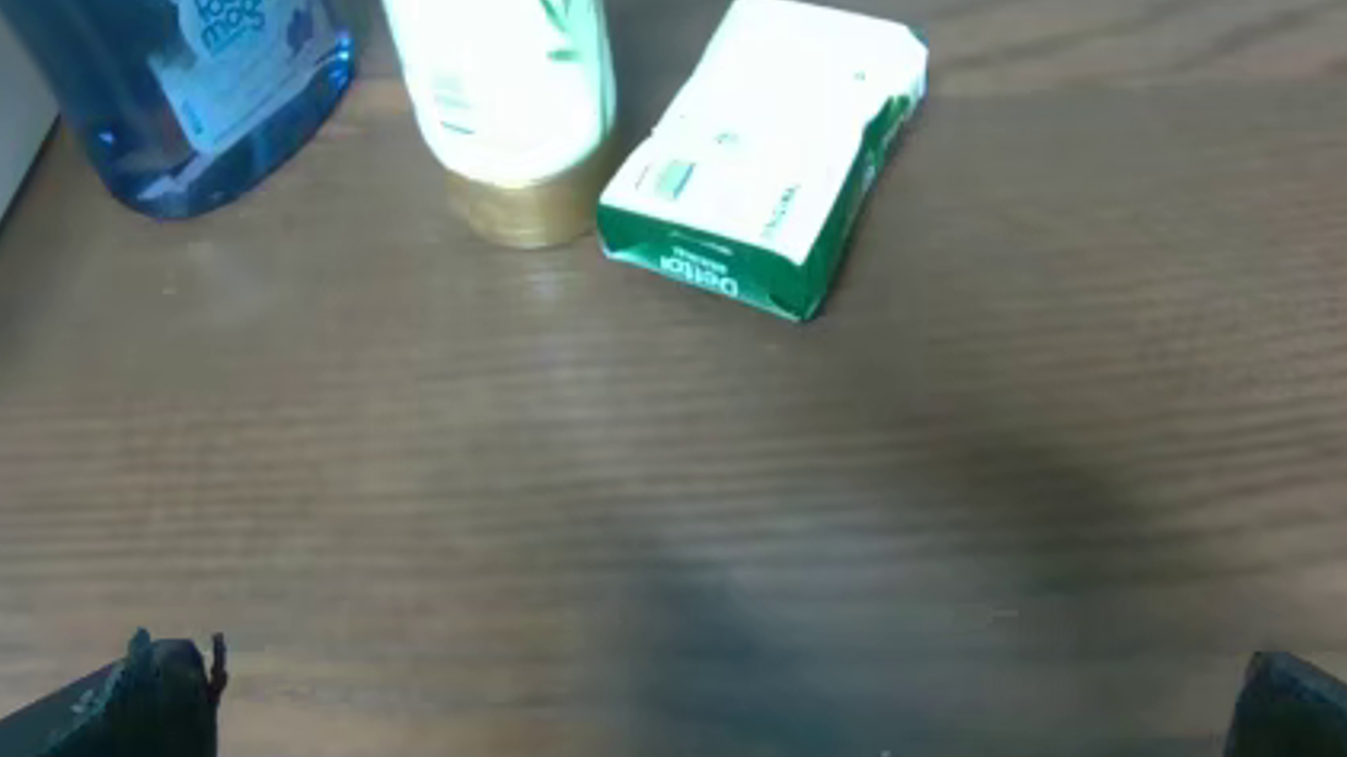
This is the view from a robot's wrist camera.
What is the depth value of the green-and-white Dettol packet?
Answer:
It's about 9.4 inches away.
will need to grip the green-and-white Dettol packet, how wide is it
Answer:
2.0 inches
